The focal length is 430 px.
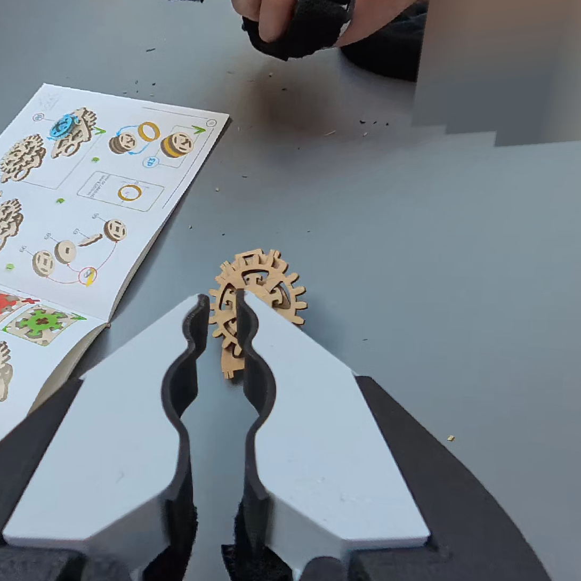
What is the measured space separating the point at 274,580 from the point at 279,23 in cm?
24.3

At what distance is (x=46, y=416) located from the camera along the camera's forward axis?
0.252ft

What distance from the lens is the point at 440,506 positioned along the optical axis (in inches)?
2.75

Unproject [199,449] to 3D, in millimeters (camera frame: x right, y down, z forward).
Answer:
(-38, 65, 165)

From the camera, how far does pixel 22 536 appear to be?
0.055m

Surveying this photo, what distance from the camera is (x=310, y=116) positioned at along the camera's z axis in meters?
0.275

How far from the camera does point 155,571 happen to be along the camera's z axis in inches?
5.51

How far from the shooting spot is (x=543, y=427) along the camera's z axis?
0.176 meters

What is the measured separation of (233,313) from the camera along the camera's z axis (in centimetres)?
17.4

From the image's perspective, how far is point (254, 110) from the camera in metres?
0.278

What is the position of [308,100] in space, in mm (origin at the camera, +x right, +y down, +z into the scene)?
(7, -114, 283)

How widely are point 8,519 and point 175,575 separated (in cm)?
10.7

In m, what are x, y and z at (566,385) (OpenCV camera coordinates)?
(0.106, 0.040, 0.186)

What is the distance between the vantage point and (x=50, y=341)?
0.174 m
